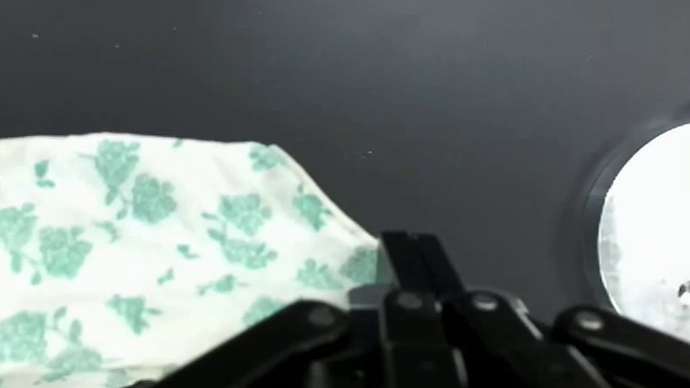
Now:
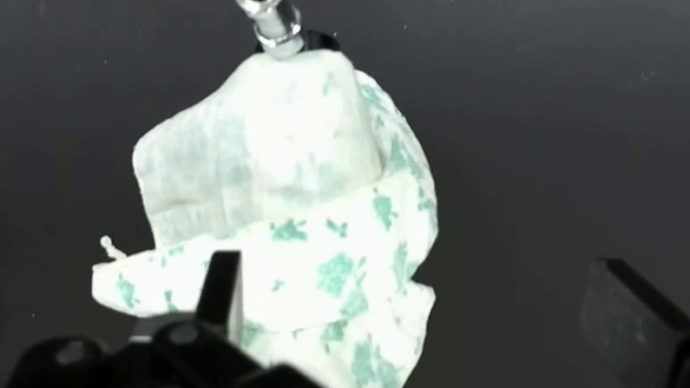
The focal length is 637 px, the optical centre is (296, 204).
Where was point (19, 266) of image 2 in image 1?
out of view
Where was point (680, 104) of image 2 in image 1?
[393, 191]
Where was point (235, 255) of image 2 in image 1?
moved
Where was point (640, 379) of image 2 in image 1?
on the gripper
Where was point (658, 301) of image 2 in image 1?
on the gripper
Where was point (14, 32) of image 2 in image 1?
out of view
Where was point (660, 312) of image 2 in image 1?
on the gripper
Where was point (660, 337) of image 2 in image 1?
on the gripper
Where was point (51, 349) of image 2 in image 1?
on the gripper
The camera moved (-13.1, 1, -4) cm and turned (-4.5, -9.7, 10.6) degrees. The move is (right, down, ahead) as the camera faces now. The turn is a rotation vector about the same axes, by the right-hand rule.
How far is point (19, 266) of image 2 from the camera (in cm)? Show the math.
In image 1: out of view, so can't triangulate
Depth by eye: about 43.8 cm
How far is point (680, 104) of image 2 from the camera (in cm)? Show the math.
In image 1: (393, 191)
Lens distortion: small
With the camera's turn undone = (393, 191) rotated by (4.5, 9.7, -10.6) degrees = (499, 111)
Shift in x = 499 - 680 = -181 px
Pixels from centre = 499 - 296 = 203 px
Depth = (focal length * move right - pixels from centre * move ahead) / shift = (637 * (-13.1) - 203 * (-4)) / (-181) = (-8344.7 - (-812)) / (-181) = -7532.7 / (-181) = 41.6 cm
